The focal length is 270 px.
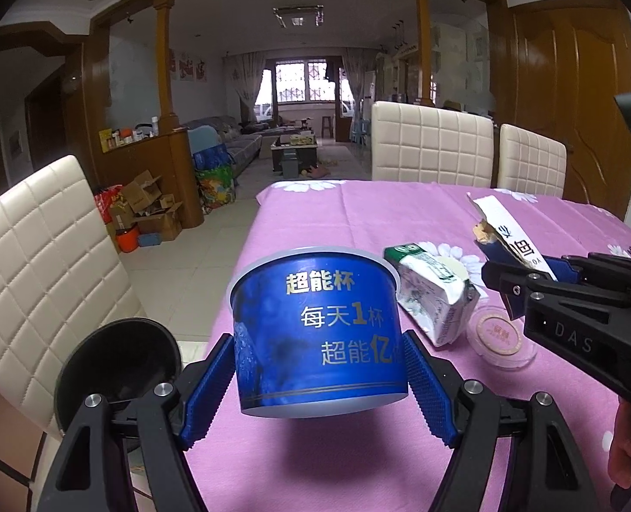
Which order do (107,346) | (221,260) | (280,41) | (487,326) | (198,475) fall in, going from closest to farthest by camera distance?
(198,475) → (487,326) → (107,346) → (221,260) → (280,41)

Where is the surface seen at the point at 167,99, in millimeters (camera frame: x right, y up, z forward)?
(-1182, 1266, 1630)

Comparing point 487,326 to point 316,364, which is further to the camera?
point 487,326

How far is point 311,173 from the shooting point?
126.51 inches

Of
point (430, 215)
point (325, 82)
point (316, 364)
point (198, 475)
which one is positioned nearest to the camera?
point (316, 364)

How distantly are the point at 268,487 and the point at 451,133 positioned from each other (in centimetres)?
83.8

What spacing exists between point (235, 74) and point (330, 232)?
591.2cm

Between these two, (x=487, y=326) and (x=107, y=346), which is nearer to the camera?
(x=487, y=326)

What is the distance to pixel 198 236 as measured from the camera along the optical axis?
2033mm

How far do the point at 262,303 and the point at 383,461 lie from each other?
140mm

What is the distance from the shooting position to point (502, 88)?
151.5 centimetres

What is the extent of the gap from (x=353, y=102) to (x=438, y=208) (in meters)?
5.528

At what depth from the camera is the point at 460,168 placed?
2.232 ft

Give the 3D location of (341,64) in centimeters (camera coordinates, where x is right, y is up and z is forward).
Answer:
(53.9, 410.8, 461.7)

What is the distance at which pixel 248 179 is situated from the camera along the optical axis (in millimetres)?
3231

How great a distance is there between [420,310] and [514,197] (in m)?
0.580

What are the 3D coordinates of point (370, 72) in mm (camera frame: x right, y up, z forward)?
(1117, 3791, 4485)

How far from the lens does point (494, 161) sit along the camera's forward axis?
0.723 metres

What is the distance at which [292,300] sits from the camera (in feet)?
0.288

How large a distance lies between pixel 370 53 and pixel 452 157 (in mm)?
5425

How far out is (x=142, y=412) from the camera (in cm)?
5.4

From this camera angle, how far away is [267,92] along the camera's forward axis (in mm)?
4900

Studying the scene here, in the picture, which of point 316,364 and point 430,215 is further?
point 430,215
